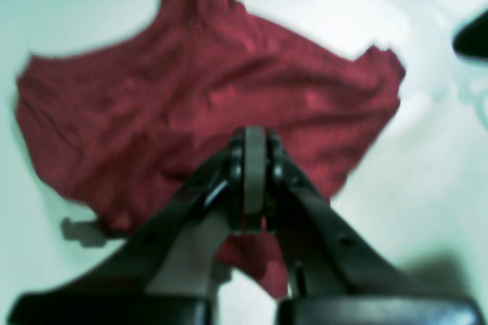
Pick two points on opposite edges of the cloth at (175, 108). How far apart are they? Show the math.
Real size ~ 32.5 cm
Endpoints: (23, 134), (404, 71)
Size in the image = sqrt((404 - 23)**2 + (134 - 71)**2) = 386 px
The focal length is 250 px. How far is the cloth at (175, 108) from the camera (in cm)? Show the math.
Depth = focal length * real size / size in the image = 250 * 32.5 / 386 = 21.0 cm
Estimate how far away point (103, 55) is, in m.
0.21
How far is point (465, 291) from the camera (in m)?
0.19
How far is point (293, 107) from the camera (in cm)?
21.3
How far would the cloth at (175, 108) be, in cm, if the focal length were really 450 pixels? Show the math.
Depth = focal length * real size / size in the image = 450 * 32.5 / 386 = 37.9 cm
